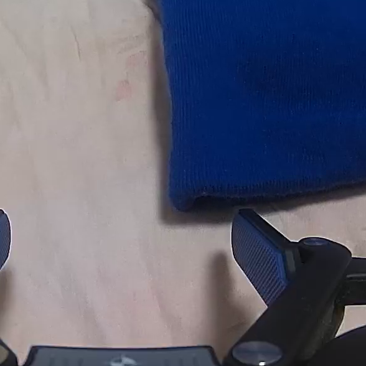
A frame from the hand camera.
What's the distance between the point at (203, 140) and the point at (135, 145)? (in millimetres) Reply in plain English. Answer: The point at (203, 140) and the point at (135, 145) sit about 47mm from each other.
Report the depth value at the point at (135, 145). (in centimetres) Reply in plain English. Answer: The distance between the lens and the point at (135, 145) is 22.0cm.
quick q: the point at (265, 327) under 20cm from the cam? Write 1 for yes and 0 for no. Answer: 1
